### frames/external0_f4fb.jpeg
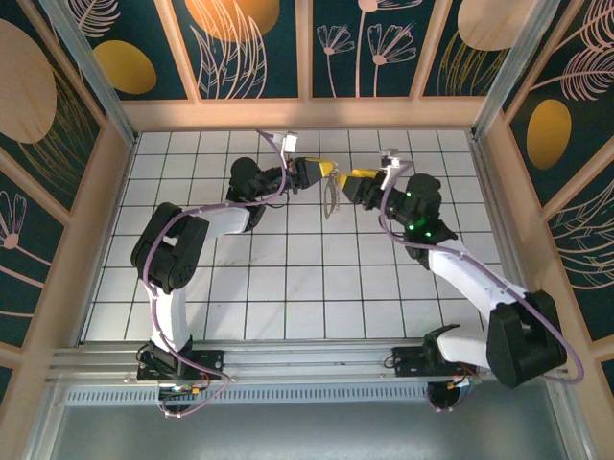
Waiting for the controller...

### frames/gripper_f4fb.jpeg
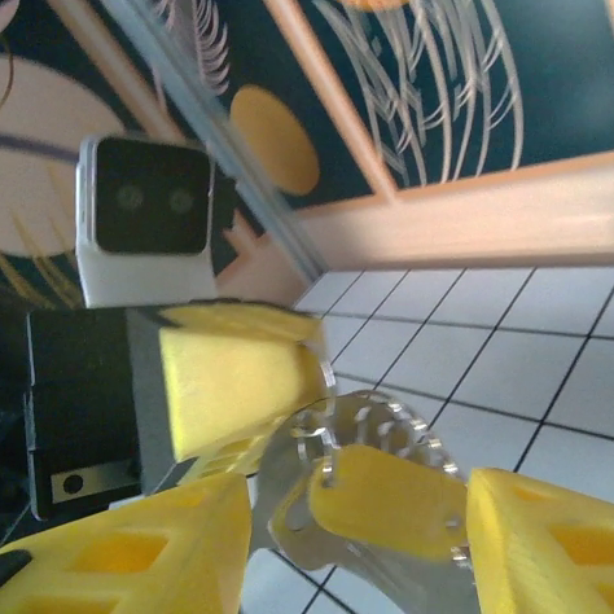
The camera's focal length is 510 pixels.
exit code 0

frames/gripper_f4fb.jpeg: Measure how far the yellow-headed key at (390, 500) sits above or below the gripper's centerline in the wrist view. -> 1.3 cm down.
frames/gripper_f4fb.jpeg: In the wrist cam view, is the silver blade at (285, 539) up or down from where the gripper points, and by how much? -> 2.2 cm down.
